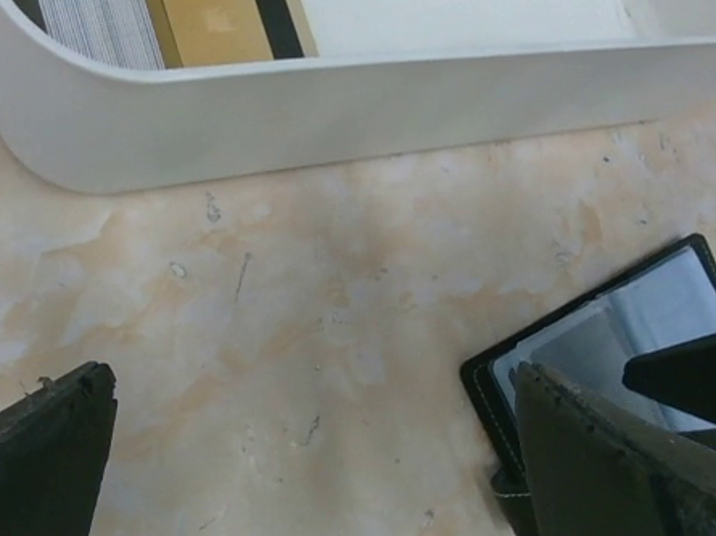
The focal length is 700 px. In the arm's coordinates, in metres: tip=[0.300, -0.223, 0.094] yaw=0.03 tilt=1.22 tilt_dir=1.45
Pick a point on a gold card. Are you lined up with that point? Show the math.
Gold card: at (211, 2)
Spot straight below the gripper: (213, 427)
Error right in the picture ≈ -0.013 m
Error up in the picture ≈ 0.149 m
Picture right, in the arm's axes = (cos(yaw), sin(yaw)) = (cos(0.03), sin(0.03)) = (1.000, 0.030)
Picture up, in the arm's axes = (-sin(yaw), cos(yaw)) = (-0.030, 1.000)
Move = error right × picture right + error up × picture up = -0.013 × (1.000, 0.030) + 0.149 × (-0.030, 1.000) = (-0.017, 0.149) m
New position = tip + move = (0.300, -0.223) + (-0.017, 0.149) = (0.283, -0.074) m
Distance to move = √((-0.017)² + 0.149²) = 0.150 m
Lined up (within 0.02 m)? 0.150 ≥ 0.02, so no
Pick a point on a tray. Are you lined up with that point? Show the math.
Tray: at (423, 92)
Spot straight below the gripper: (213, 427)
Error right in the picture ≈ 0.043 m
Error up in the picture ≈ 0.095 m
Picture right, in the arm's axes = (cos(yaw), sin(yaw)) = (cos(0.03), sin(0.03)) = (1.000, 0.030)
Picture up, in the arm's axes = (-sin(yaw), cos(yaw)) = (-0.030, 1.000)
Move = error right × picture right + error up × picture up = 0.043 × (1.000, 0.030) + 0.095 × (-0.030, 1.000) = (0.040, 0.096) m
New position = tip + move = (0.300, -0.223) + (0.040, 0.096) = (0.340, -0.127) m
Distance to move = √(0.040² + 0.096²) = 0.104 m
Lined up (within 0.02 m)? 0.104 ≥ 0.02, so no
